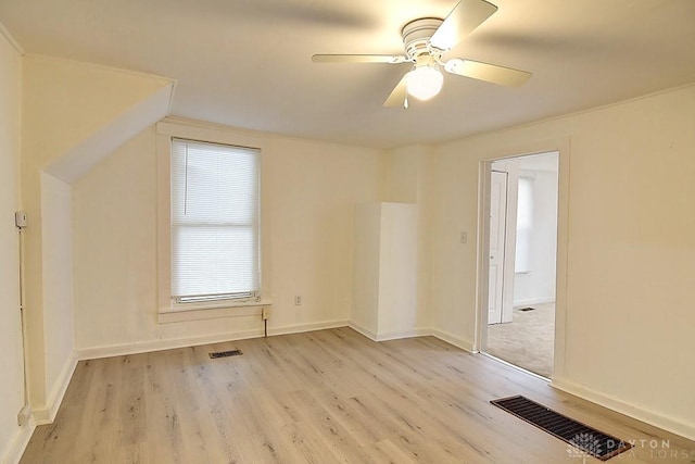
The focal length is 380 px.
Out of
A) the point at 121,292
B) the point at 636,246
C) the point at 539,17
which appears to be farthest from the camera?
the point at 121,292

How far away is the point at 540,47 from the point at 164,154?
3.28m

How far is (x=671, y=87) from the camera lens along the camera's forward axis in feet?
8.11

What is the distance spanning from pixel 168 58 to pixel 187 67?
0.49 feet

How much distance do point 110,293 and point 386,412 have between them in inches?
107

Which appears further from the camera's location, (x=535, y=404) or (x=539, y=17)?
(x=535, y=404)

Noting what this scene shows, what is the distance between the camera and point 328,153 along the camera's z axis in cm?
460

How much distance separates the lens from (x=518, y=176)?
5449 mm

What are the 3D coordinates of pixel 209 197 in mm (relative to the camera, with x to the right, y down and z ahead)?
(-1429, -359, 3965)

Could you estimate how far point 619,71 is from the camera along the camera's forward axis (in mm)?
2213

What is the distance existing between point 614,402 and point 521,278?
3.66 meters

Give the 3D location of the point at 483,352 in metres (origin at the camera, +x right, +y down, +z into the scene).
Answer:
(1.40, 1.24, 3.95)

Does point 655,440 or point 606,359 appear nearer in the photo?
point 655,440

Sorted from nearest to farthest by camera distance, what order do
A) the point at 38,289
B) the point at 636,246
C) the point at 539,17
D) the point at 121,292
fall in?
the point at 539,17 < the point at 38,289 < the point at 636,246 < the point at 121,292

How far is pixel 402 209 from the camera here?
4.34 meters

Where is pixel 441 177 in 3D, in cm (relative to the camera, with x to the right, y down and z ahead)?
(108, -62, 442)

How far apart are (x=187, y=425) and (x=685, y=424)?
3.18 m

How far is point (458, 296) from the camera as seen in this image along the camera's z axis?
4.20 meters

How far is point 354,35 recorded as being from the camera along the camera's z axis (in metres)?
1.87

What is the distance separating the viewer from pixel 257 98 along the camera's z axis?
2.90 meters

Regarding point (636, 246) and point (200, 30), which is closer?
point (200, 30)

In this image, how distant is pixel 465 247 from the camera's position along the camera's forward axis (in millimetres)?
4117

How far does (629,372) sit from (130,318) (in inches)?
164
